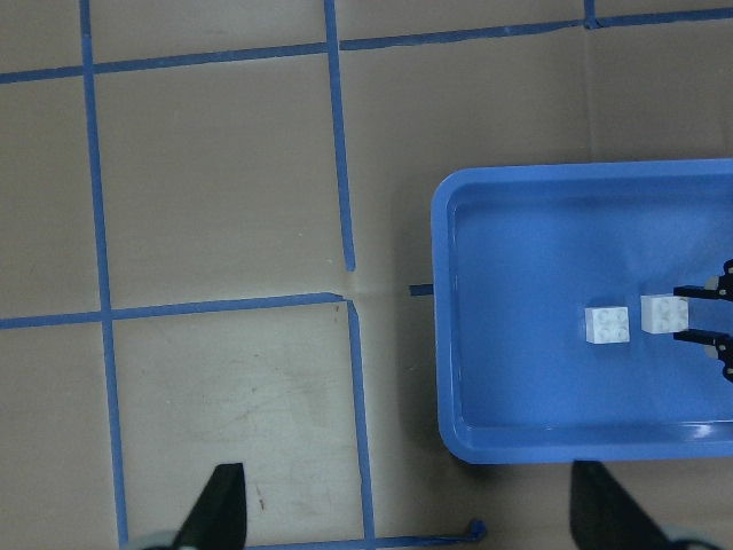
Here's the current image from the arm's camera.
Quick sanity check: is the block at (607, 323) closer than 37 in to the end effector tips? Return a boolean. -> True
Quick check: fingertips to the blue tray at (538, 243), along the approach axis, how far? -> Around 14 in
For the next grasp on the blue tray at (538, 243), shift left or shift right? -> Right
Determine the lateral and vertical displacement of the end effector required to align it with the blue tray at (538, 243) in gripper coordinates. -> 6 in right, 2 in up
